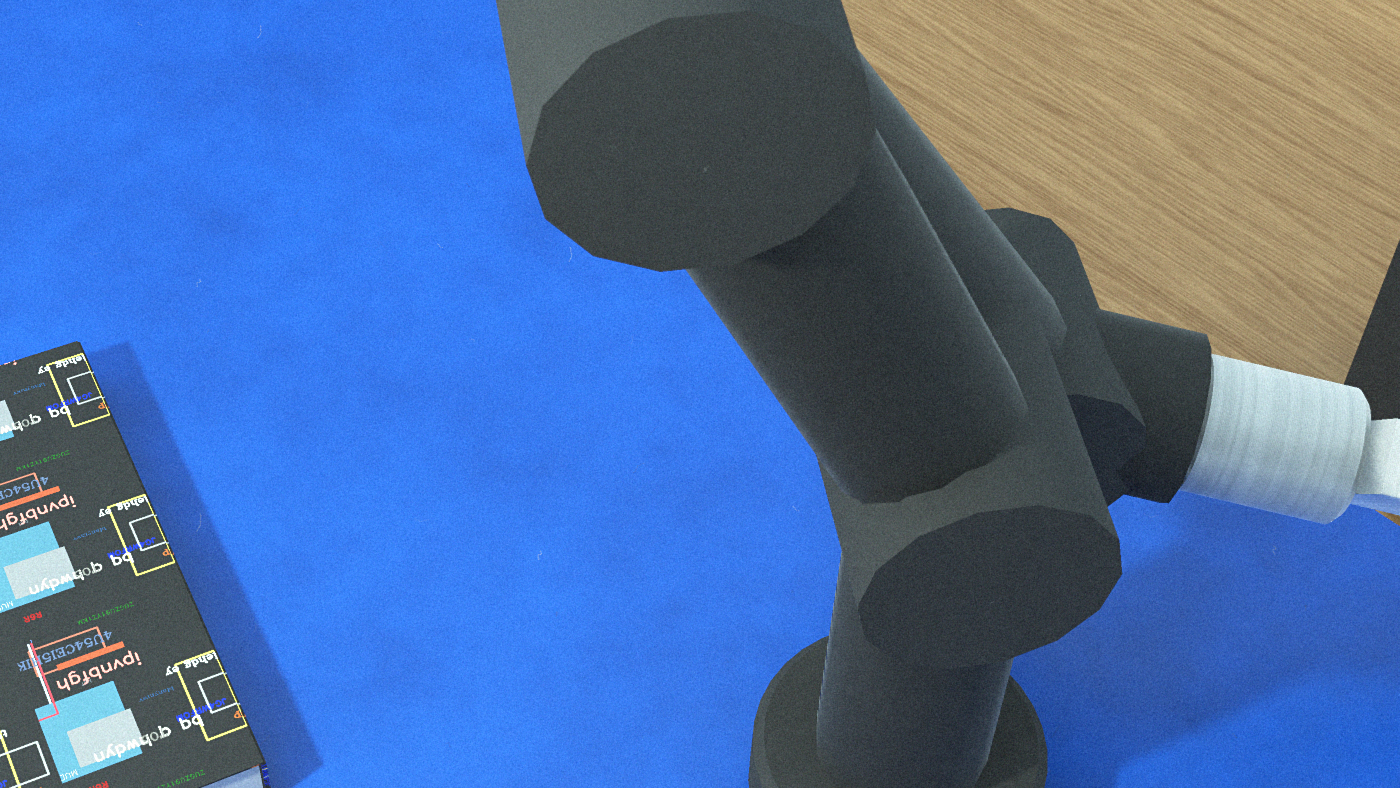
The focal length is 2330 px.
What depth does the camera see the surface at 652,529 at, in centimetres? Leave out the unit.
98.5

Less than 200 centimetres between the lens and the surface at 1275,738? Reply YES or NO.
YES

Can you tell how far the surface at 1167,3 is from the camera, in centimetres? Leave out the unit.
264.9

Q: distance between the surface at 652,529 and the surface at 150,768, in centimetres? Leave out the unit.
23.3

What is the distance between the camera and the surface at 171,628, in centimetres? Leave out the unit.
90.7

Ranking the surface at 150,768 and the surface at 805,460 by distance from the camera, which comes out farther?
surface at 805,460

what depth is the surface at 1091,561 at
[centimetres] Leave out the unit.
72.8

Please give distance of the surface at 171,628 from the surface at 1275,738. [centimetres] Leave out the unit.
43.8

